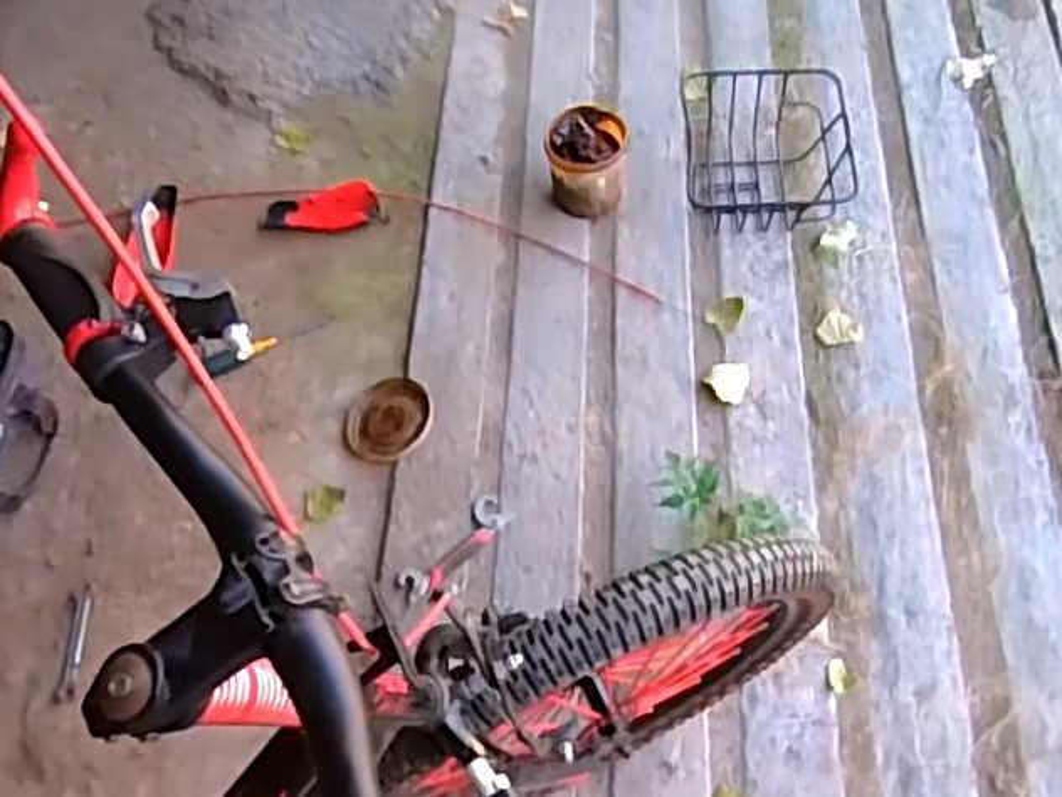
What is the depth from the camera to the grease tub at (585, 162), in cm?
150.6
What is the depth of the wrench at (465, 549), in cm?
127.5
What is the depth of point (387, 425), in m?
1.39
